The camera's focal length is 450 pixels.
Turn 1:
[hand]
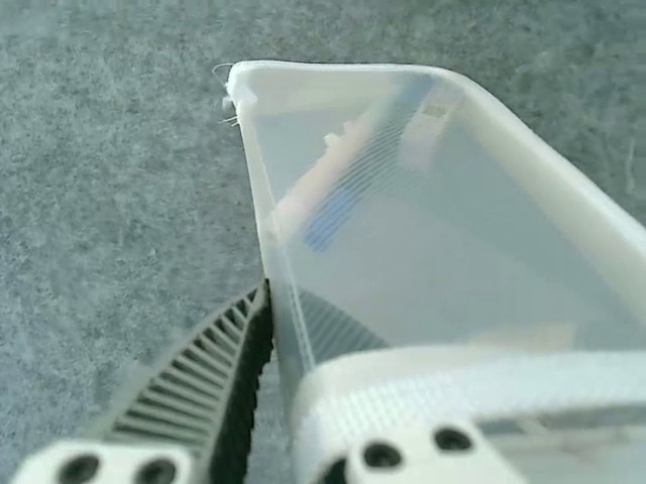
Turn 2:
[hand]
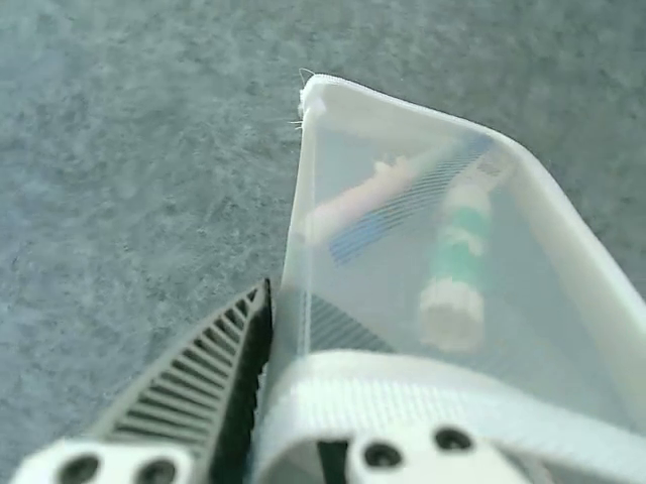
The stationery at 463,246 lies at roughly 235 mm from the camera.
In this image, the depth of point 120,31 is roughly 240 mm.
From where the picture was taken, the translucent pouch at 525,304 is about 231 mm away.
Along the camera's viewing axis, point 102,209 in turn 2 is 237 mm out.
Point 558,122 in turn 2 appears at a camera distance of 248 mm.
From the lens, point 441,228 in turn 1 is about 188 mm away.
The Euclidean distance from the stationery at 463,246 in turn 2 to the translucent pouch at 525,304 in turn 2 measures 42 mm.
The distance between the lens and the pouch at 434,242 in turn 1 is 186 mm.
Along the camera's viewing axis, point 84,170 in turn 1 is 241 mm out.
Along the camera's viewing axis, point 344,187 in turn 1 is 188 mm out.
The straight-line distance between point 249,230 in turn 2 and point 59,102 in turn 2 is 119 mm.
